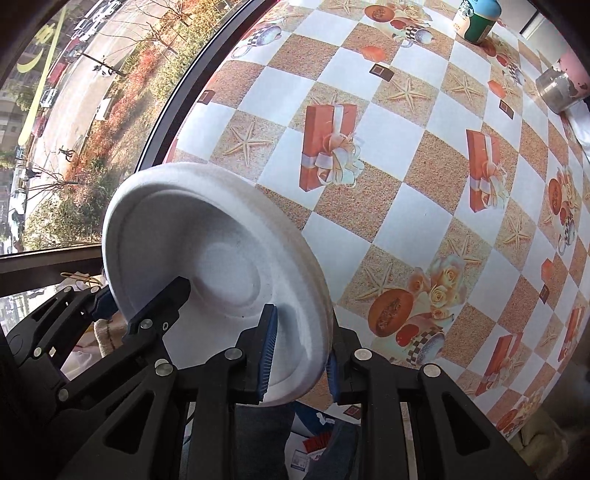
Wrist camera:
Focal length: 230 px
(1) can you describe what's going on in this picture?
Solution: a black gripper is holding a white bowl-like dish beside a patterned table, with a window looking out onto a street on the left.
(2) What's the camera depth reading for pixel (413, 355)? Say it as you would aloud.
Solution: two hundred eight millimetres
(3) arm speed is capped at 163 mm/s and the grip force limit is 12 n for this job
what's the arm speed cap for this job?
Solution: the arm speed is capped at 163 mm/s.
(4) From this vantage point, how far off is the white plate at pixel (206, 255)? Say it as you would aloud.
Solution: one hundred forty-nine millimetres
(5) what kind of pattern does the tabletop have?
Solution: it has a tan and white checkered pattern printed with starfish, gift boxes and flowers.
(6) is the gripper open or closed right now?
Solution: partly open, around a dish
